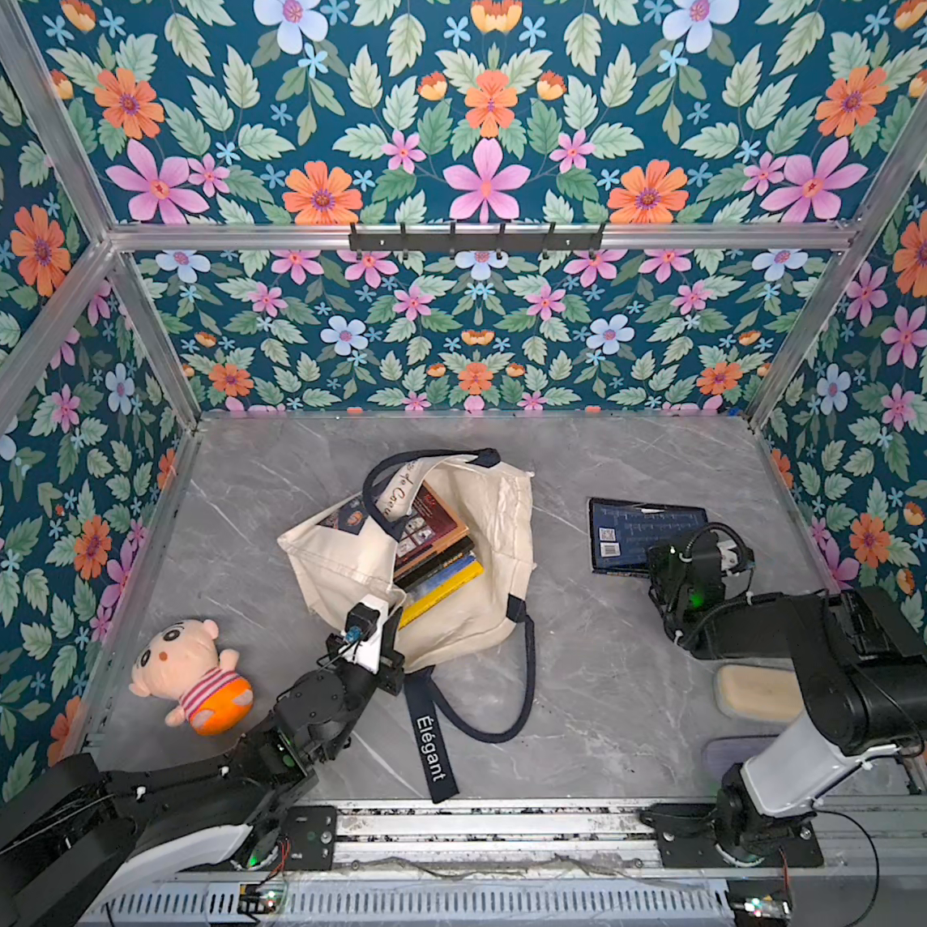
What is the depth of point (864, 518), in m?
0.972
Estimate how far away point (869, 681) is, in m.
0.482
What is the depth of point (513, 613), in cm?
87.2
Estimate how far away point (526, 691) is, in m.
0.859
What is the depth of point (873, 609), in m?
0.521
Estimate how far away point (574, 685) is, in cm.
88.0
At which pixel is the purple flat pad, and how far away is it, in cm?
(719, 753), 78.7 cm
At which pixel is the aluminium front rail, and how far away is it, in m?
(877, 860), 0.693 m
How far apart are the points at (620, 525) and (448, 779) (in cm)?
49.5
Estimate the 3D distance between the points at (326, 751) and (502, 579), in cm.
35.2
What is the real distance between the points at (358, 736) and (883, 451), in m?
0.907
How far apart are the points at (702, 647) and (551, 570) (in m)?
0.320
